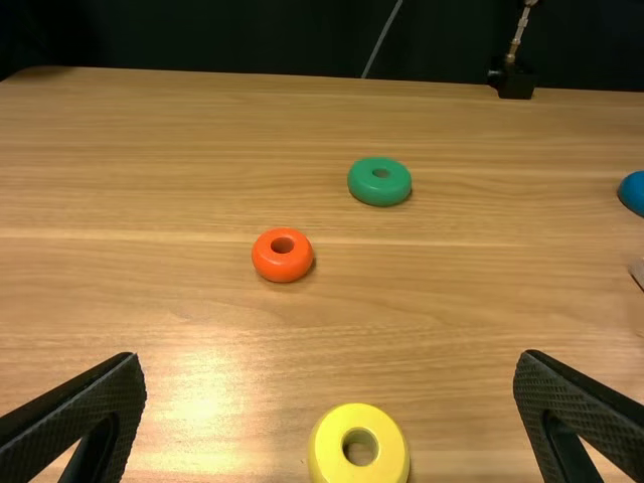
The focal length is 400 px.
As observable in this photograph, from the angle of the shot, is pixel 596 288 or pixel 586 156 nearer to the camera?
pixel 596 288

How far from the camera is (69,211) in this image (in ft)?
1.060

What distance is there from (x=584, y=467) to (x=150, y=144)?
43.4 centimetres

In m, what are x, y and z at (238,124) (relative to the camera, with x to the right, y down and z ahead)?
(-0.099, -0.132, 0.451)

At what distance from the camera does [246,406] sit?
8.32 inches

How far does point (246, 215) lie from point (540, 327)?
0.771 feet

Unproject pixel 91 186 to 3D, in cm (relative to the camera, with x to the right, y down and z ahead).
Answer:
(-21.0, -4.7, 35.0)

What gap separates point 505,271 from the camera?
0.297 metres

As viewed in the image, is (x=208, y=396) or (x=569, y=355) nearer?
(x=208, y=396)

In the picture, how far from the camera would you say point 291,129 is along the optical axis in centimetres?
44.7

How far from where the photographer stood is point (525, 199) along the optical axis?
36.9 cm

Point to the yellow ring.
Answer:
(328, 453)

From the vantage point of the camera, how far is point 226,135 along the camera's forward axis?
43.2cm

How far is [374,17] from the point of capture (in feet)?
1.792

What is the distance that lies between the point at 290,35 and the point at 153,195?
0.343 m

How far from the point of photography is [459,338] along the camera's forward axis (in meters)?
0.251

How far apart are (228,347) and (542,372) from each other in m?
0.196

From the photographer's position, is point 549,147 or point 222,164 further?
point 549,147
